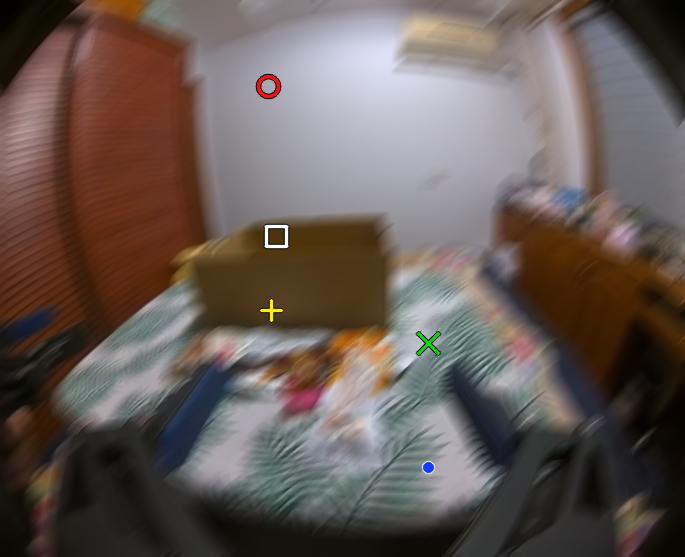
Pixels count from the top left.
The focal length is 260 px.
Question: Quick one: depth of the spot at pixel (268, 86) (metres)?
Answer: 1.704

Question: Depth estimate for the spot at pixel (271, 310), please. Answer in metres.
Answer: 0.374

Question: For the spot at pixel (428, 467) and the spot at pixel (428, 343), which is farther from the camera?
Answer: spot at pixel (428, 343)

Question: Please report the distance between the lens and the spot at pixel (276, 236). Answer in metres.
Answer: 0.569

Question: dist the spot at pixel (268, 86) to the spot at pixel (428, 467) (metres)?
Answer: 2.456

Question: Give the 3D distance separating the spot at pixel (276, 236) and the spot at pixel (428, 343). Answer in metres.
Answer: 0.392

